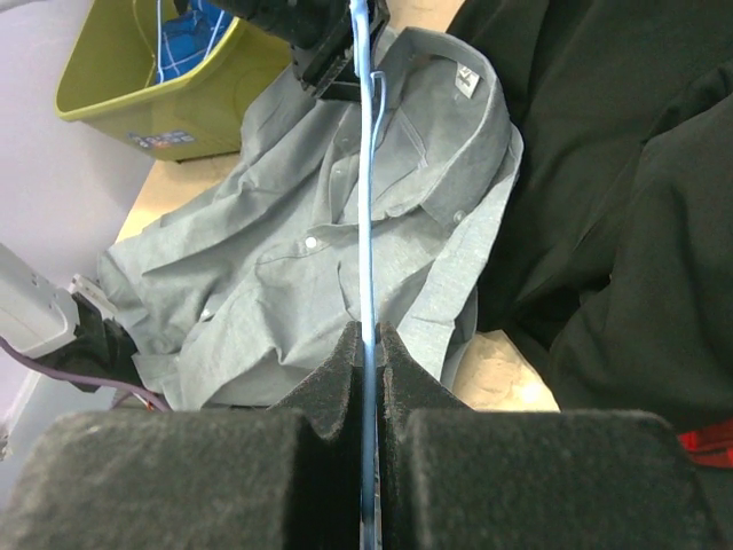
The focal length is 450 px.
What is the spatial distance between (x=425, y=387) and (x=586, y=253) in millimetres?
229

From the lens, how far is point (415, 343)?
0.329m

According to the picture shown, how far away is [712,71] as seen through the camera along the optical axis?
221mm

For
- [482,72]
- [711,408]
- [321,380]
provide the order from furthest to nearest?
[482,72], [711,408], [321,380]

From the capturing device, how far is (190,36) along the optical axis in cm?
69.3

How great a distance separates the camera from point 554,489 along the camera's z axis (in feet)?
0.099

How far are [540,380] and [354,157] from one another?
0.973 ft

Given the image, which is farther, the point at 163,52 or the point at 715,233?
the point at 163,52

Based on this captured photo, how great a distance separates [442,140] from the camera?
1.319 ft

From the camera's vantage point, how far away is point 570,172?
31.5 cm

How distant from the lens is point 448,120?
0.413 m

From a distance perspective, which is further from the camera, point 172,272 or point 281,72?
point 172,272

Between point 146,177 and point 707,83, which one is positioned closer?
point 707,83

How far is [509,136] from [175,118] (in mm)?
399

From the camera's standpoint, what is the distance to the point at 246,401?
427mm

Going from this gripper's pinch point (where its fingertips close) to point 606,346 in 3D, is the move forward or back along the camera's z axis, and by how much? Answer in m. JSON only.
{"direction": "forward", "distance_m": 0.092}

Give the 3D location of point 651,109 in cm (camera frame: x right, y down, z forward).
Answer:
(17.6, -10.9, 28.2)

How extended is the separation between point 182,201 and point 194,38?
10.02 inches

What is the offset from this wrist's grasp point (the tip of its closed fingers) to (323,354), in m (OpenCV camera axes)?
(-0.042, 0.047, 0.234)

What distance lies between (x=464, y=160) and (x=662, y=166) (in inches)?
5.97

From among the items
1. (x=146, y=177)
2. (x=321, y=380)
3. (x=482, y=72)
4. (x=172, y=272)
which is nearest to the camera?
(x=321, y=380)

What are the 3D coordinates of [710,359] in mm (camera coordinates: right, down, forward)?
(144, 34, 191)

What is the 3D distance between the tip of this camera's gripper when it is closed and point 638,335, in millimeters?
150

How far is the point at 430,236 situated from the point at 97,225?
65.4 centimetres

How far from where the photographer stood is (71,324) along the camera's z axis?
456 millimetres

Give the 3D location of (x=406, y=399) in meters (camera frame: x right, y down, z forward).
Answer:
(0.006, 0.022, 0.082)

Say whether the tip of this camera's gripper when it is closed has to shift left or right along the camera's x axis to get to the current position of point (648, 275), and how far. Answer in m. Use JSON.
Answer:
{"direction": "right", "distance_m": 0.132}
